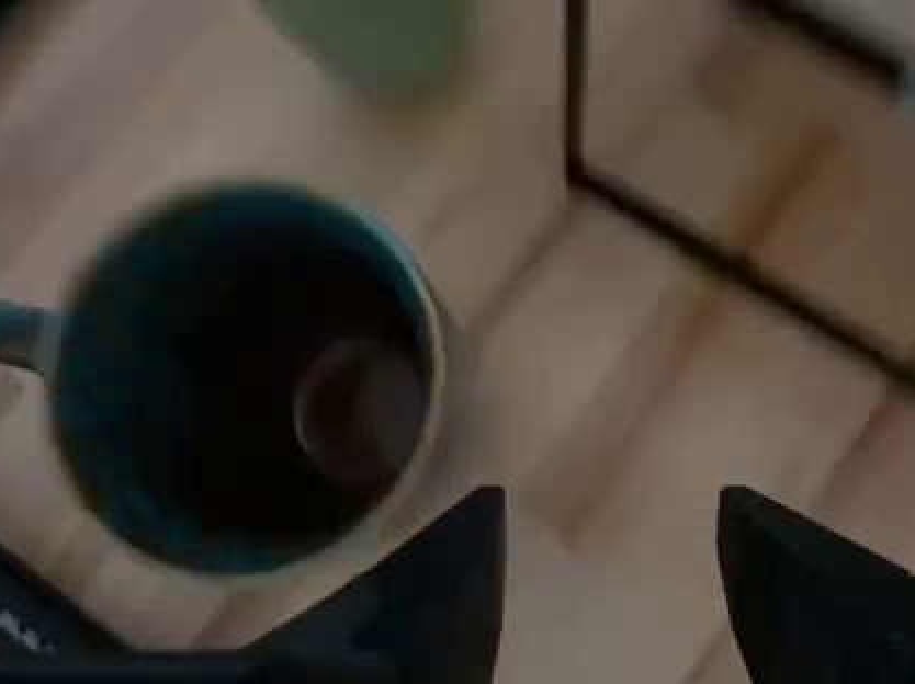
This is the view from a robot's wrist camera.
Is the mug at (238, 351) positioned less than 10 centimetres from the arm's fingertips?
No.

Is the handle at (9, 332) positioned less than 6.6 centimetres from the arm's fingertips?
No.

